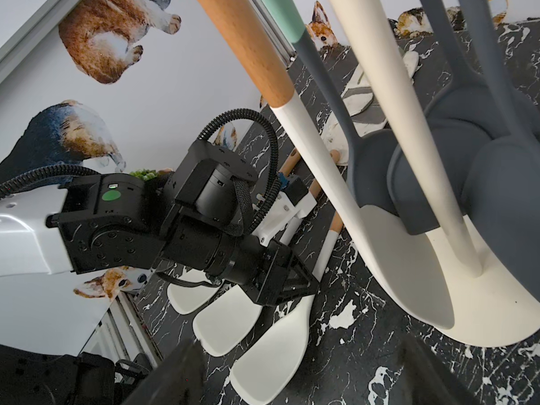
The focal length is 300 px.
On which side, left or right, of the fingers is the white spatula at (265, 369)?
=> Left.
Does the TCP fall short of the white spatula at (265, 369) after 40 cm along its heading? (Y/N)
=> N.
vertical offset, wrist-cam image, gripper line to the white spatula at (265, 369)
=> Down: 27.0 cm.
